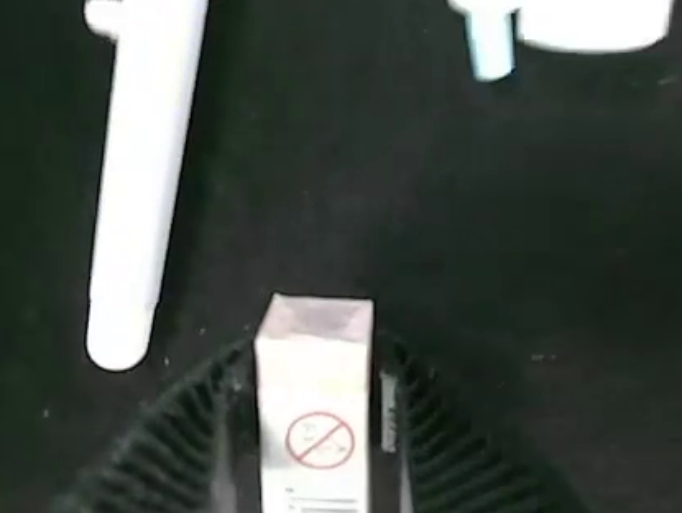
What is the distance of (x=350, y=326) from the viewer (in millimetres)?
122

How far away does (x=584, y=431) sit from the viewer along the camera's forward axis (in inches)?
6.03

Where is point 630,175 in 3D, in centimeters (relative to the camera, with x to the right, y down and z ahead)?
(5.0, -1.4, 12.8)

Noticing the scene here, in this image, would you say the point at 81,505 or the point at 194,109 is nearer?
the point at 81,505

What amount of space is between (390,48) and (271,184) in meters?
0.03

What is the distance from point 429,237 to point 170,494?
6.5 centimetres

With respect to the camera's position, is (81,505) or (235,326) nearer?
(81,505)

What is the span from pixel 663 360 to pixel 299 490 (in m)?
0.07

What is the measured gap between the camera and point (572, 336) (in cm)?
14.3

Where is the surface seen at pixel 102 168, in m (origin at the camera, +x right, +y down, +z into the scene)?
(-0.043, -0.016, 0.135)

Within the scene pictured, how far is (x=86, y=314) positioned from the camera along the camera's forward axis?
150mm

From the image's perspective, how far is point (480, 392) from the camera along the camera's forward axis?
151mm

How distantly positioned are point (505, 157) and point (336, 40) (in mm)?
35

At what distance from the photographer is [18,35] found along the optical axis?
0.13 metres

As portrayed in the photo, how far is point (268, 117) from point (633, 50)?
6.0cm

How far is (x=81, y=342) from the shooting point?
0.15m

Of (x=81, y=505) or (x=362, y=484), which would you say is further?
(x=362, y=484)

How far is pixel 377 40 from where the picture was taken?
121mm

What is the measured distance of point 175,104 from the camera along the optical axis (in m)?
0.12

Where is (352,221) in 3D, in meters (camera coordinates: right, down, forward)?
(0.002, -0.006, 0.136)

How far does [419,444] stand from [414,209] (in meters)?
0.04
